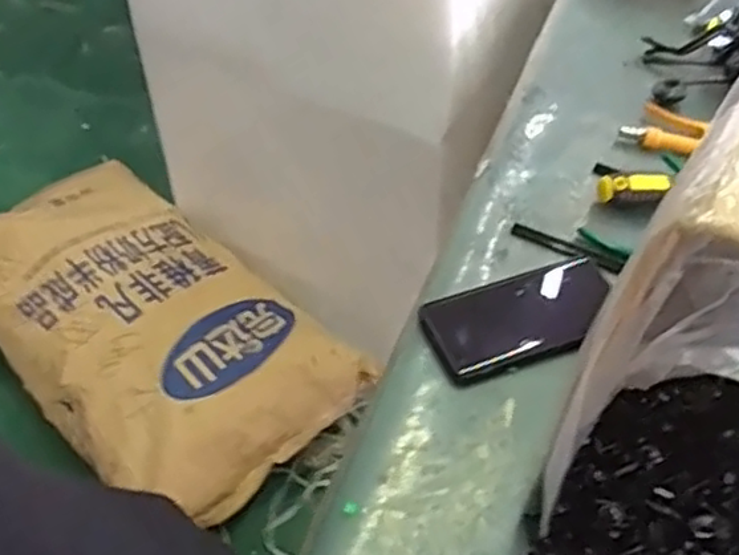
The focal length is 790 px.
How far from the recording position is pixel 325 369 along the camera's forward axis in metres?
1.28

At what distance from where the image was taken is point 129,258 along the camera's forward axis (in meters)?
1.35

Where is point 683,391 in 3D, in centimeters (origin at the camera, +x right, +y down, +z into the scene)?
(19.0, 6.8, 48.0)

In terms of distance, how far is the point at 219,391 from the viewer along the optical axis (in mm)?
1195

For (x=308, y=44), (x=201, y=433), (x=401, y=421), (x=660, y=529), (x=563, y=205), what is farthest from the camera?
(x=308, y=44)

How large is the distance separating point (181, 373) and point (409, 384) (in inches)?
27.54

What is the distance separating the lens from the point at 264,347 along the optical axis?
1.26 meters

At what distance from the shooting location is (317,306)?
1.58m

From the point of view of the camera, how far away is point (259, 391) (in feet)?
4.00

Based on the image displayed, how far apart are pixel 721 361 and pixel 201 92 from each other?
3.920 ft

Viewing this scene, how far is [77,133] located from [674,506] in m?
1.82

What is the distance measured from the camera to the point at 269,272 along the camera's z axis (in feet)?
5.20

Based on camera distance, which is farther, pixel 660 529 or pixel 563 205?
pixel 563 205

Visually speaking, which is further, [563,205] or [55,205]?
[55,205]

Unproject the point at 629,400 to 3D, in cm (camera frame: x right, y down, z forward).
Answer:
(16.2, 7.6, 49.4)

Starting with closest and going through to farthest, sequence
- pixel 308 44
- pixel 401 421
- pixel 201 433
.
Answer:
pixel 401 421 < pixel 201 433 < pixel 308 44

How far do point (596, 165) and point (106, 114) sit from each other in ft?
4.94

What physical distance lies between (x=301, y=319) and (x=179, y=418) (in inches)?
10.67

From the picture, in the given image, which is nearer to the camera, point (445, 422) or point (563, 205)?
point (445, 422)

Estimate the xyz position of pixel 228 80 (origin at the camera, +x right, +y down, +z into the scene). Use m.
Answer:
(-0.246, -0.344, 1.369)

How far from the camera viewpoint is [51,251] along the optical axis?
1.35m

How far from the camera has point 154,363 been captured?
121.8 cm

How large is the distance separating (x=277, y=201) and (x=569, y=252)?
34.96 inches
